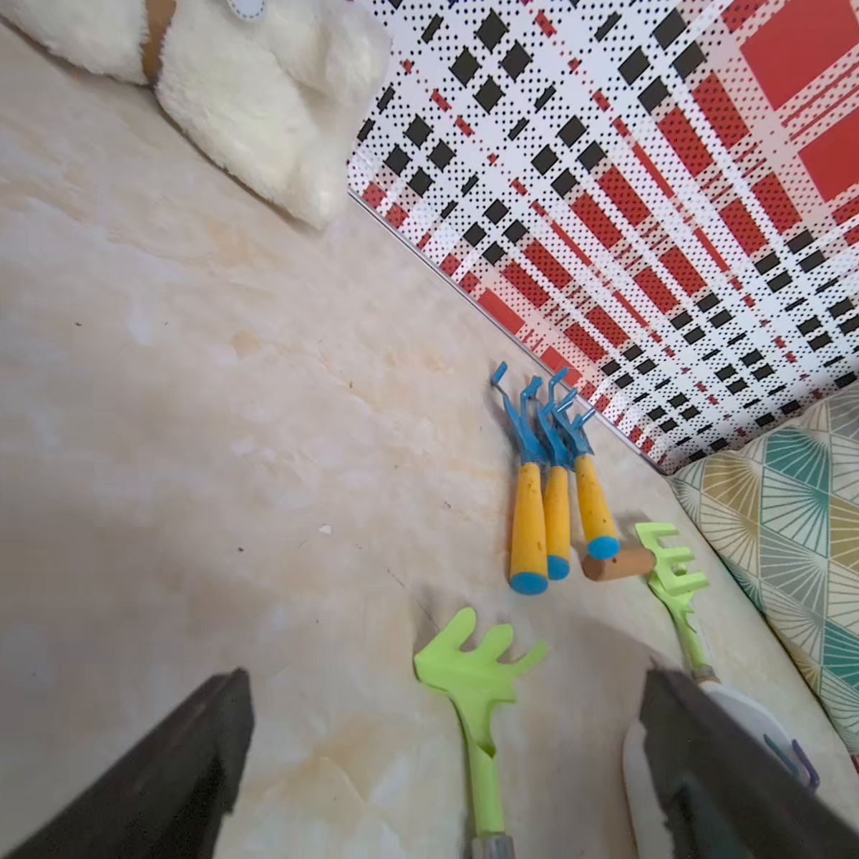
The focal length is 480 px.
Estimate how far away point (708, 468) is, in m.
0.663
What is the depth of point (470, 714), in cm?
25.1
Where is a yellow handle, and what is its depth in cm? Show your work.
Location: (530, 520)
Opposite edges: (528, 463), (528, 594)
Size in the image = 594 − 463 = 131 px
True size ≈ 10.1 cm
Distance from the camera = focal length × true size / size in the image = 480 × 10.1 / 131 = 37.0 cm
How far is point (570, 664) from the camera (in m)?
0.332
